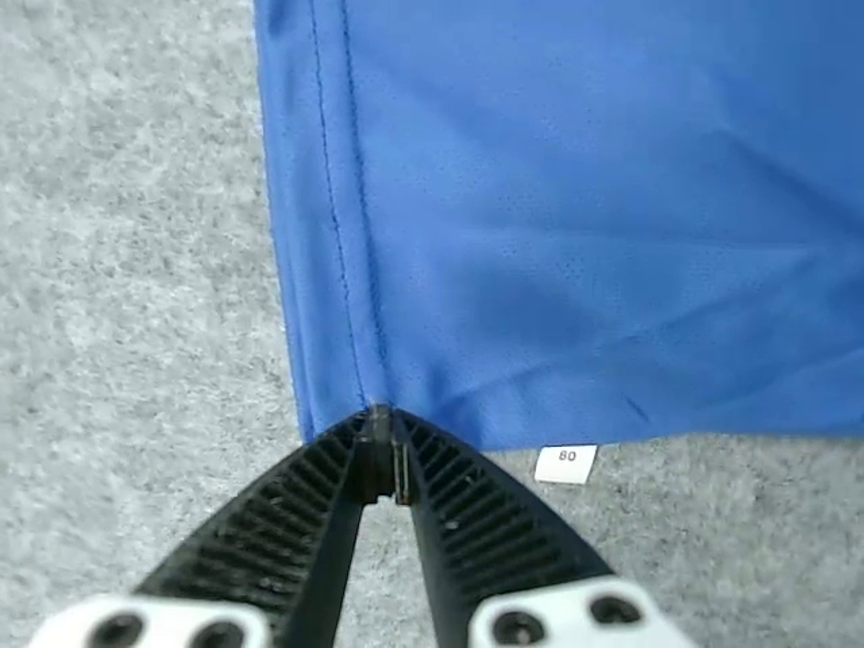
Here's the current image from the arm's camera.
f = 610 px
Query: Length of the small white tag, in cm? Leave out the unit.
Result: 1.4
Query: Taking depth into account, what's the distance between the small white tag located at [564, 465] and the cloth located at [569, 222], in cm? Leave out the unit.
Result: 6.4
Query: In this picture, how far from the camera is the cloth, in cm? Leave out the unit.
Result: 14.5
